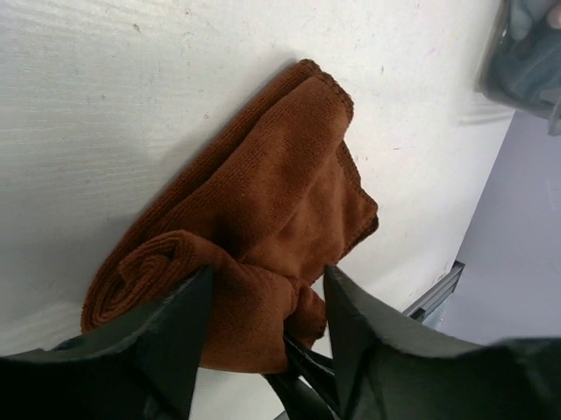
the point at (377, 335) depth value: 7.5 centimetres.
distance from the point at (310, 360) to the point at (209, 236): 8.8 centimetres.
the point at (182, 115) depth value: 14.4 centimetres.
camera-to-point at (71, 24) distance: 10.6 centimetres.
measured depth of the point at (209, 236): 16.1 centimetres.
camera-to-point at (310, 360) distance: 18.5 centimetres.
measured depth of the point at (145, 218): 14.9 centimetres.
